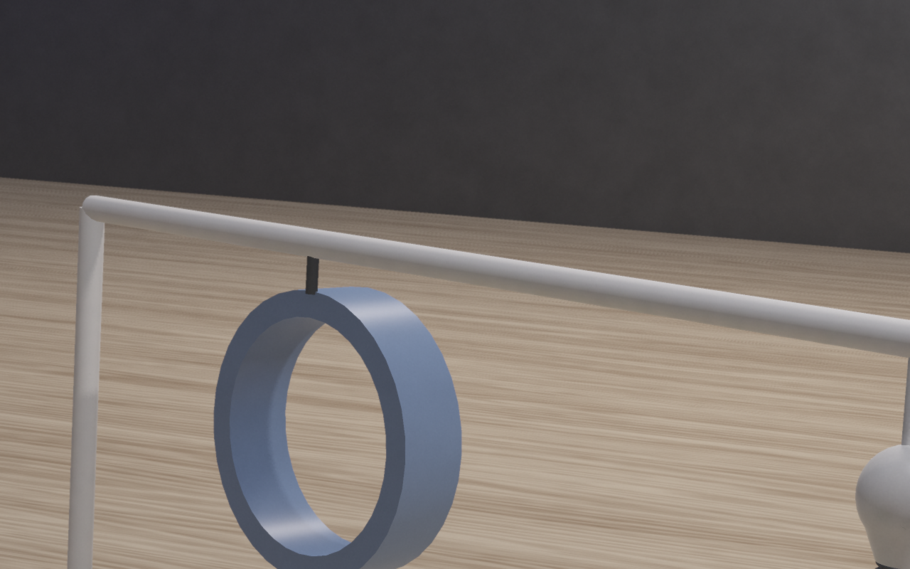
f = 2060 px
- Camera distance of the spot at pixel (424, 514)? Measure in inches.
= 24.9
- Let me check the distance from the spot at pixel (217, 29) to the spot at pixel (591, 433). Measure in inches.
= 90.4
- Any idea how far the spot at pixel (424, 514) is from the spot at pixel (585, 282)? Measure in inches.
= 4.4
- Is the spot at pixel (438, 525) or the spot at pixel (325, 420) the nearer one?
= spot at pixel (438, 525)
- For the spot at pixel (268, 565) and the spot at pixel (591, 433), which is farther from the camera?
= spot at pixel (591, 433)
